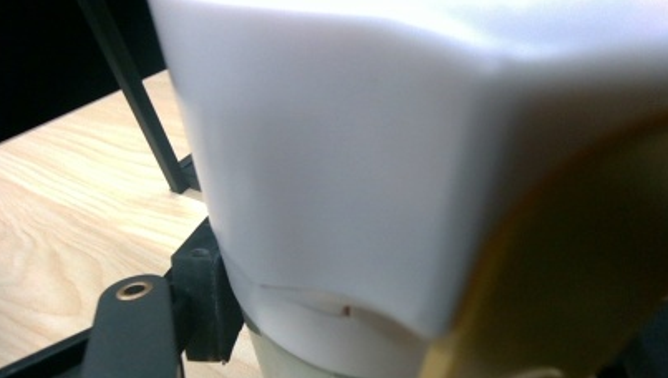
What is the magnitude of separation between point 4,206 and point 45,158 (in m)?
0.06

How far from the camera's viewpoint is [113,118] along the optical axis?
36.2 cm

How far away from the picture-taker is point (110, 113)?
0.37m

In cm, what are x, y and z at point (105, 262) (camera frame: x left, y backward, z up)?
(13.1, -20.6, -4.2)

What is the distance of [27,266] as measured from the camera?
0.687ft

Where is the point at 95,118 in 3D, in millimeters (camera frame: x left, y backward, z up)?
(242, -365, 72)

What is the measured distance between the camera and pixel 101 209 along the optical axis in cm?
24.2

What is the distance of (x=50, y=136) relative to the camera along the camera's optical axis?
342 mm

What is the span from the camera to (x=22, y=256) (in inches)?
8.50

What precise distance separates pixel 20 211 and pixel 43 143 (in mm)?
110

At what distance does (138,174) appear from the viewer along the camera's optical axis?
27.4 centimetres

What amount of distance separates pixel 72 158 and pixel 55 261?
4.99 inches

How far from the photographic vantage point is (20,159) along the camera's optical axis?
12.14 inches

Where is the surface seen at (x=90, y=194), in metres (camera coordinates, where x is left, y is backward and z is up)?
(0.174, -0.257, -0.004)

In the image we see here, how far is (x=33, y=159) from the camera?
30.6cm
